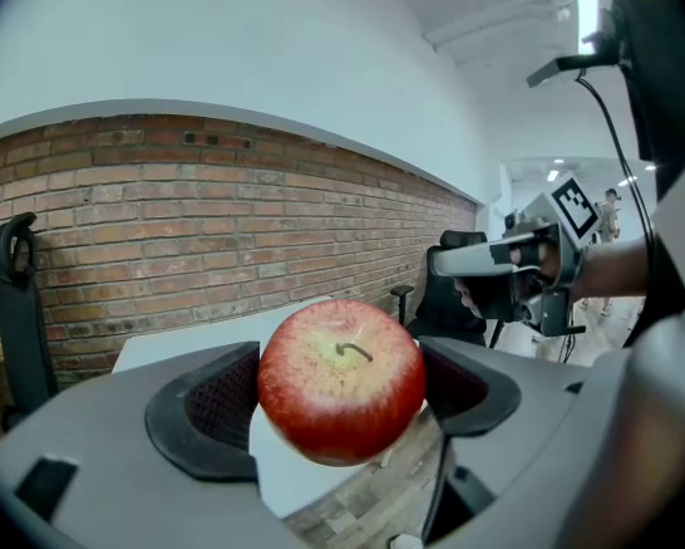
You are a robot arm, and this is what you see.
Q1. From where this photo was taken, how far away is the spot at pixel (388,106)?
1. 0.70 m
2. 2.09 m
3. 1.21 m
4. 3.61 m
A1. 1.

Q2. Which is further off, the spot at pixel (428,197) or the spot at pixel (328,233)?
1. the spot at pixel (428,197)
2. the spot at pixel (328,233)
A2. 1.

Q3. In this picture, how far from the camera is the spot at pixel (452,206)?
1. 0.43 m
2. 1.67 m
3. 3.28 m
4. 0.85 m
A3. 2.

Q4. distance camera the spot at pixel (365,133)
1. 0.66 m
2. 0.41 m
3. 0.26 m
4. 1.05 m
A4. 1.

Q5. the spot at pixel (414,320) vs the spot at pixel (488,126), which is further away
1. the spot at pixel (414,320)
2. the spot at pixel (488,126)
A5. 2.

